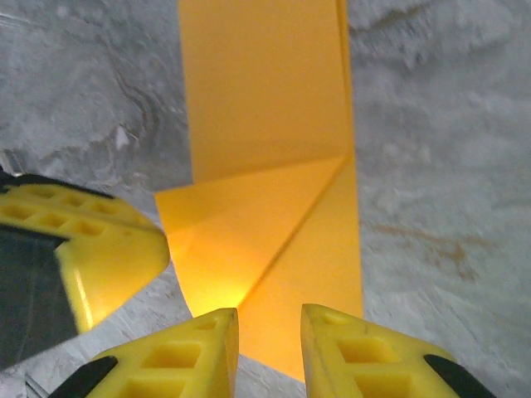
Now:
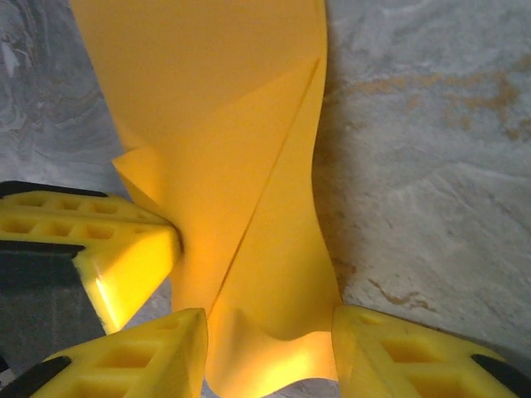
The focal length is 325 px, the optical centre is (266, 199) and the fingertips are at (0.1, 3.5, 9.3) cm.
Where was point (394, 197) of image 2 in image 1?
[394, 298]
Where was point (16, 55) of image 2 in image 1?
[127, 137]
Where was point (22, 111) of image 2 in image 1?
[119, 174]
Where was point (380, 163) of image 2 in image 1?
[388, 275]
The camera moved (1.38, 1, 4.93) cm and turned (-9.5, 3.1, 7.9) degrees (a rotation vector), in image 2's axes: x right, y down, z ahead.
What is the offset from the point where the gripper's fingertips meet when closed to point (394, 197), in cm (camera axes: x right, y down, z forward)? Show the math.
In image 1: (394, 298)
Lens distortion: small
With the camera's turn undone = (394, 298) rotated by (9.5, -3.1, -7.9) degrees = (379, 224)
Disparity in y = 224 - 197 = 27 px
Pixels from centre = 224 - 199 = 25 px
Depth = (focal length · move down - pixels from centre · move ahead) / disparity = (325 · 1 - 25 · 4.93) / 27 = (325 - 123.25) / 27 = 201.75 / 27 = 7.5 cm
Right of the camera = (x - centre x) · depth / focal length = (394 - 266) · 7.5 / 325 = 3.0 cm
Down from the camera = (y - centre y) · depth / focal length = (197 - 199) · 7.5 / 325 = 0.0 cm
From the fingertips = (right, down, depth) - fingertips = (3.0, 0.0, 7.5) - (0.1, 3.5, 9.3) = (2.9, -3.5, -1.8) cm
Between the fingers? no
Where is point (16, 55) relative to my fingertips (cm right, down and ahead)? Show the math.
In image 1: (127, 137)
Lens distortion: small
With the camera's turn undone = (127, 137) rotated by (9.5, -3.1, -7.9) degrees = (88, 99)
Disparity in x = 88 - 16 = 72 px
Pixels from centre = 88 - 266 = -178 px
Depth = (focal length · move right - pixels from centre · move ahead) / disparity = (325 · 1.38 - (-178) · 4.93) / 72 = (448.5 - (-877.54)) / 72 = 1326.04 / 72 = 18.4 cm
Right of the camera ≈ -14.3 cm
Down from the camera ≈ -8.3 cm
From the fingertips = (right, down, depth) - fingertips = (-14.3, -8.3, 18.4) - (0.1, 3.5, 9.3) = (-14.4, -11.8, 9.1) cm
Between the fingers? no
